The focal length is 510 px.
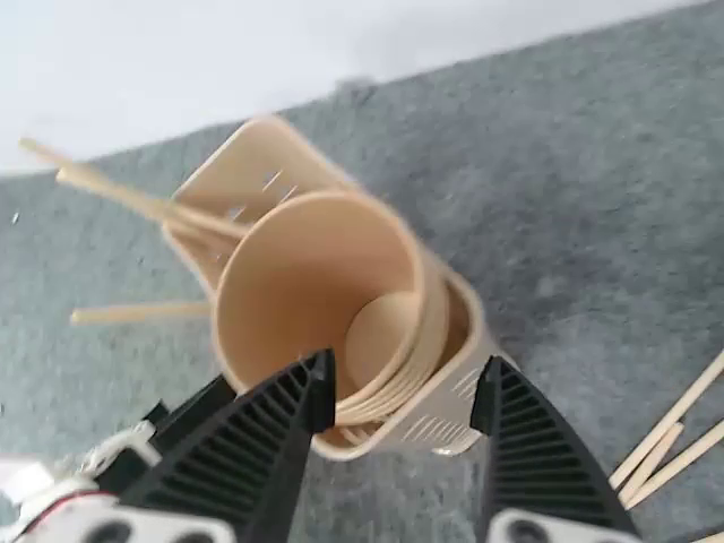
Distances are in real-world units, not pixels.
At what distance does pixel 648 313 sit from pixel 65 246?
54.3cm

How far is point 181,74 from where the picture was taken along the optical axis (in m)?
0.433

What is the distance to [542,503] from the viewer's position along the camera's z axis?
0.267 ft

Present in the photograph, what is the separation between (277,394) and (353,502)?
24.8 centimetres

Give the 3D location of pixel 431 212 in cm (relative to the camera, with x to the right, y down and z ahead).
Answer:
(5.4, -3.8, 36.4)

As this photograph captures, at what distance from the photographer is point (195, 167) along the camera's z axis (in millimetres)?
489

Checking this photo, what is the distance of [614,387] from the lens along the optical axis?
0.935 ft

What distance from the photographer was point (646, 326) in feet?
0.942

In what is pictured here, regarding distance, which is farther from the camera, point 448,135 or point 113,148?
point 113,148

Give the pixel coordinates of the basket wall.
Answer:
(436,424)

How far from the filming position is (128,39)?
0.400 m

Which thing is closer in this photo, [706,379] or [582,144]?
[706,379]

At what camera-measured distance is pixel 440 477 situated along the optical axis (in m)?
0.305

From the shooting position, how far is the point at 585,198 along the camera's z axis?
12.62 inches

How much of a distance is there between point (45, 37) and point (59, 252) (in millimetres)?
236

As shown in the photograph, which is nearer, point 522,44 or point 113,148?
point 522,44

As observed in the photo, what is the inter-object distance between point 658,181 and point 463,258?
4.83 inches

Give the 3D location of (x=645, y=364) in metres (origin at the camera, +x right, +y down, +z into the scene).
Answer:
(0.158, 0.054, 0.282)
